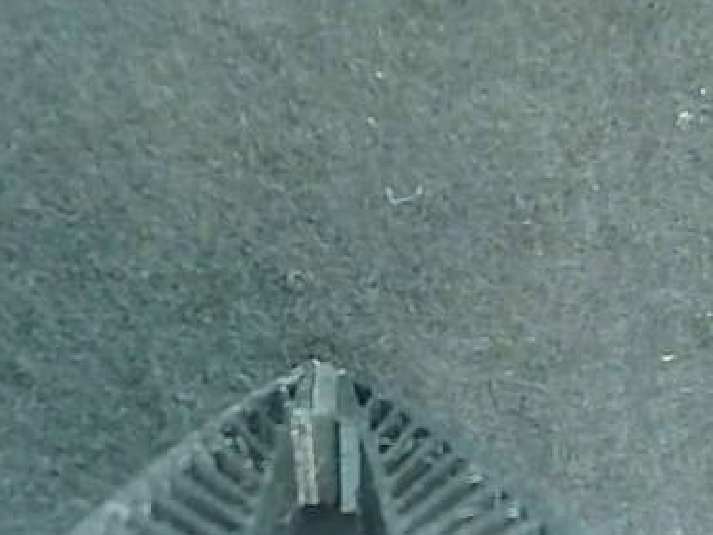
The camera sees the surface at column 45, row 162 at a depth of 12.0 cm.
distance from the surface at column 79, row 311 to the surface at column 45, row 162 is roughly 2.1 cm
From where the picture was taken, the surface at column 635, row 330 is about 12.4 cm away.
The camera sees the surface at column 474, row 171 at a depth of 12.1 cm.
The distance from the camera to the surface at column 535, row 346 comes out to 12.4 cm.
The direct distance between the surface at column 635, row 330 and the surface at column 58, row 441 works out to 8.4 cm.
